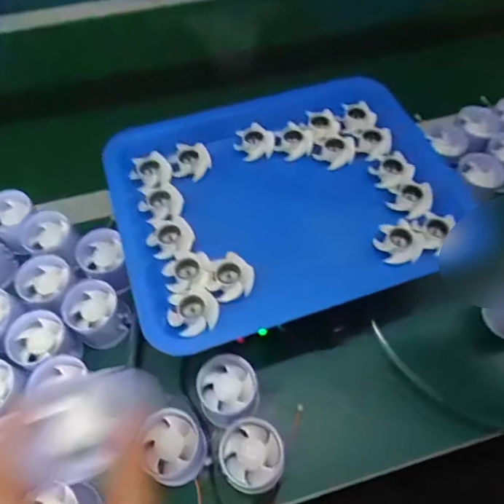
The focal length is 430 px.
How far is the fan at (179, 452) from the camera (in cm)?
37.6
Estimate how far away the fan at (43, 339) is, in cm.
41.5
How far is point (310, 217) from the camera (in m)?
0.42
